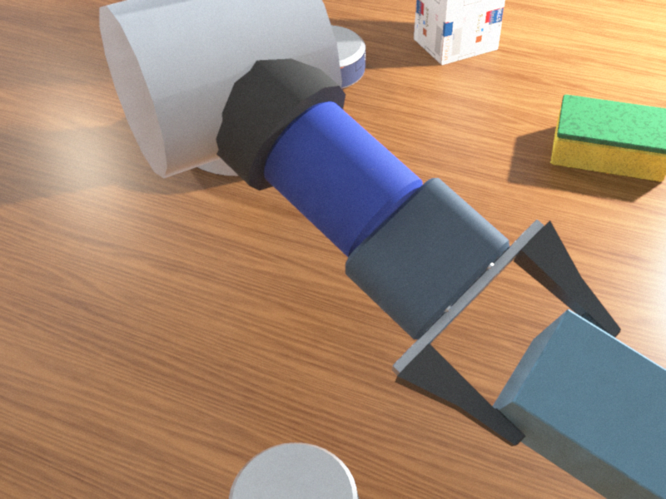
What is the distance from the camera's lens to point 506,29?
0.918 metres

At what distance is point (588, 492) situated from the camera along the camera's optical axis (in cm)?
50.6

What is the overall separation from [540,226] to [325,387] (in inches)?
8.05

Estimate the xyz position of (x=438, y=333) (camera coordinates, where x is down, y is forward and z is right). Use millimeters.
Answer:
(46, 431, 58)

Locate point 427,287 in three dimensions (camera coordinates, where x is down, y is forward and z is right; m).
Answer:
(0.021, 0.428, 0.051)

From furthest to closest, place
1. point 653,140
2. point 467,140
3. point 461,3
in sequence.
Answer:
point 461,3 > point 467,140 > point 653,140

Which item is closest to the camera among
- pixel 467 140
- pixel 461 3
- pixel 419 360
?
pixel 419 360

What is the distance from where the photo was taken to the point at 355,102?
2.687ft

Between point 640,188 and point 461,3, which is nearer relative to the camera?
point 640,188

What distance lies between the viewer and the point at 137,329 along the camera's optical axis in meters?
0.609

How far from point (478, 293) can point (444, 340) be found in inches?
6.43

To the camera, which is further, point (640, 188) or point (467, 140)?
point (467, 140)

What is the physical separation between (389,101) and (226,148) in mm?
393

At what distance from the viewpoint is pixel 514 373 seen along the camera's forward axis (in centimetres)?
46.1

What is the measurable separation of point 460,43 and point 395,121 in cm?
13.7

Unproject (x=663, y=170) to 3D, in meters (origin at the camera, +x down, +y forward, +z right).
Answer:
(-0.071, 0.710, 0.297)

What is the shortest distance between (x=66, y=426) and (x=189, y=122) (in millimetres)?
245

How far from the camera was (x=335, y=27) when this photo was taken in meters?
0.859

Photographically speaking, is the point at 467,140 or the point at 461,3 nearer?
the point at 467,140

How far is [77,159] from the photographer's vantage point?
0.760 metres

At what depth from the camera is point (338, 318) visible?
613 mm

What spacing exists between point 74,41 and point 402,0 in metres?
0.396

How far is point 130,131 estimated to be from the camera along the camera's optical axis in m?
0.790
